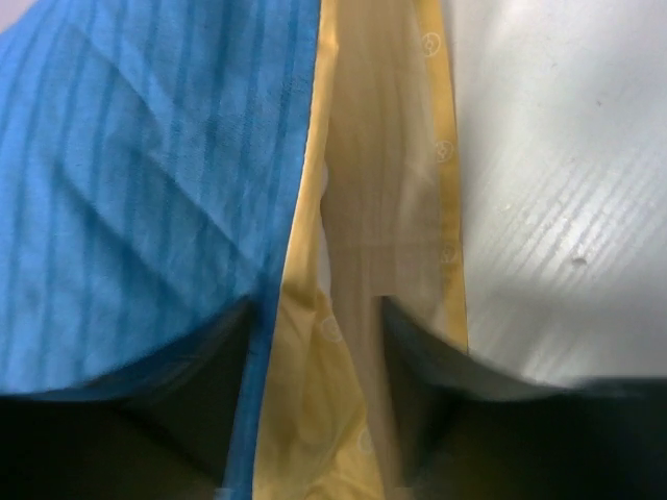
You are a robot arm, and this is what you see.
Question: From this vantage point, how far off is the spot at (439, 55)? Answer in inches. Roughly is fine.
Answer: 8 in

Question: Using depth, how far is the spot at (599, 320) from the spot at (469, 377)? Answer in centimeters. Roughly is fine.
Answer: 12 cm

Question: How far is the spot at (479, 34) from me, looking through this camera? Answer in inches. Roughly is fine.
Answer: 7 in

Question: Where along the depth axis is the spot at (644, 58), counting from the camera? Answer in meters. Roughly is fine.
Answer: 0.15 m

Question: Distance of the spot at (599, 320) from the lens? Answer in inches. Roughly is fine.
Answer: 6 in

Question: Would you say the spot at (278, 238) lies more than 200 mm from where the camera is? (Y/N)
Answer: N

